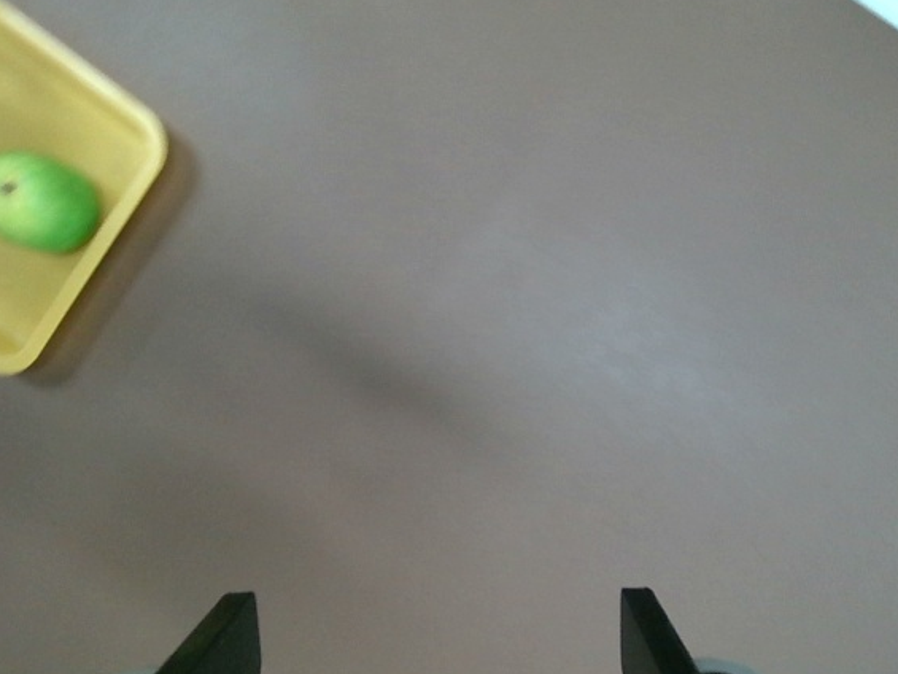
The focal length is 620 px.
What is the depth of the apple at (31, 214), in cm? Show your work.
Actual size: about 7.2 cm
Opposite edges: (21, 246), (50, 160)
Apparent size = sqrt((50 - 21)^2 + (246 - 160)^2) = 91 px
Depth = focal length * actual size / apparent size = 620 * 7.2 / 91 = 49.1 cm
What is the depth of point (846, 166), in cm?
49.9
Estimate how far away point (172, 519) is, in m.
0.558
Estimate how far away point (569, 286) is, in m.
0.521
